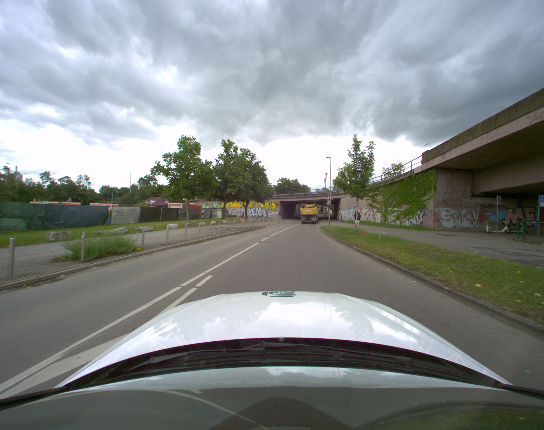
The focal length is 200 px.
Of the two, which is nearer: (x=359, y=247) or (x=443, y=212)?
(x=359, y=247)

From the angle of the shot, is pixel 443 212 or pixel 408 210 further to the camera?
pixel 408 210

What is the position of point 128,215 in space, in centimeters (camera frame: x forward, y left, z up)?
(2096, 1513, -16)

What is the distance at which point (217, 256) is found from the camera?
7.50m

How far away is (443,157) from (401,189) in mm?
7458

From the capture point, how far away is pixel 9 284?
14.1ft

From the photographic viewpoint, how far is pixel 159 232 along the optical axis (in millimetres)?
15637

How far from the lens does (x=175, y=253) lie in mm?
8087

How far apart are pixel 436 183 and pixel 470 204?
3304mm

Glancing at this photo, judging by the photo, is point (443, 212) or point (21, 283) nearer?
point (21, 283)

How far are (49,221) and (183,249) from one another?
43.6 ft

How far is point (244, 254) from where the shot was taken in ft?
26.0

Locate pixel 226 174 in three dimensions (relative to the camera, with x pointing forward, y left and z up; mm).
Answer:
(28113, 6742, 5412)

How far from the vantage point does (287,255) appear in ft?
25.3

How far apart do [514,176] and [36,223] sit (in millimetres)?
34100

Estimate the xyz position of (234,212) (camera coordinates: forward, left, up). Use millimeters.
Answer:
(55794, 11404, 329)

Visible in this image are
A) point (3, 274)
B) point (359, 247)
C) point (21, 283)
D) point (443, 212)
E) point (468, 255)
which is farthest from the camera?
point (443, 212)

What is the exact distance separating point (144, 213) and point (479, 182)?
109 feet

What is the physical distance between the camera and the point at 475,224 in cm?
1786

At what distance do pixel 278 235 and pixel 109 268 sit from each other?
1061 centimetres

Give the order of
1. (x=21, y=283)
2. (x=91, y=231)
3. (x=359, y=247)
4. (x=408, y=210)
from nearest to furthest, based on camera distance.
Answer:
(x=21, y=283)
(x=359, y=247)
(x=91, y=231)
(x=408, y=210)

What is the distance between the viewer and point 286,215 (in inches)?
2320

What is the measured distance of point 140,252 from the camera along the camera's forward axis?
792cm
